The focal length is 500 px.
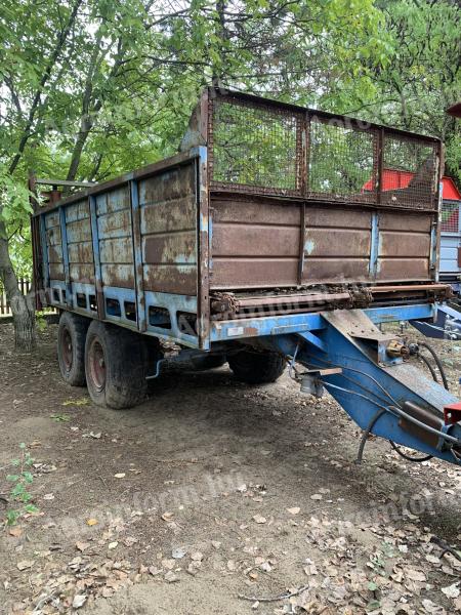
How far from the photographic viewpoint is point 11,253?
545 inches

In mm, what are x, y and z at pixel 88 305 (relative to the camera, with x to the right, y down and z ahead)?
(-1635, -18, 5781)

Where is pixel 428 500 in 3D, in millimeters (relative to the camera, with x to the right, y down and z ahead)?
(1399, 1363, 3541)

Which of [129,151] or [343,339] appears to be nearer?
[343,339]

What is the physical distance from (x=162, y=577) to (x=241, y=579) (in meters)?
0.44

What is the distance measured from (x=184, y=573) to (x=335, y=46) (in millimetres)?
7832

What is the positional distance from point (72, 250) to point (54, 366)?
7.99ft

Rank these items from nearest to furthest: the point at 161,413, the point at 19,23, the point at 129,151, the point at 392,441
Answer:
1. the point at 392,441
2. the point at 161,413
3. the point at 19,23
4. the point at 129,151

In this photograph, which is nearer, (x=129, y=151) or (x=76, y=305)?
(x=76, y=305)

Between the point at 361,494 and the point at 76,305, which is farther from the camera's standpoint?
the point at 76,305

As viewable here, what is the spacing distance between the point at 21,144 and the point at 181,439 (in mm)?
5600

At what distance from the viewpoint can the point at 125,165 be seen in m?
9.10

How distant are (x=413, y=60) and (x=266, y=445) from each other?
31.5ft

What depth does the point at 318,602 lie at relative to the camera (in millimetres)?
2580

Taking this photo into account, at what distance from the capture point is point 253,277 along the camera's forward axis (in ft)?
12.4

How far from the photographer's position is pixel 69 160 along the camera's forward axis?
1038 cm

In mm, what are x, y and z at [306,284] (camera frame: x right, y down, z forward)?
(623, -188, 4094)

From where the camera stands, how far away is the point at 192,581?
2744 millimetres

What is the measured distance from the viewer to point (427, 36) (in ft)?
34.1

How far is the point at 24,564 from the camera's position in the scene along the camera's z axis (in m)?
2.92

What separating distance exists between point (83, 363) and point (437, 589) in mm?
4810

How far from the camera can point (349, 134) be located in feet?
13.6

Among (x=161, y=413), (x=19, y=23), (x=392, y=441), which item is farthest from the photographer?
(x=19, y=23)
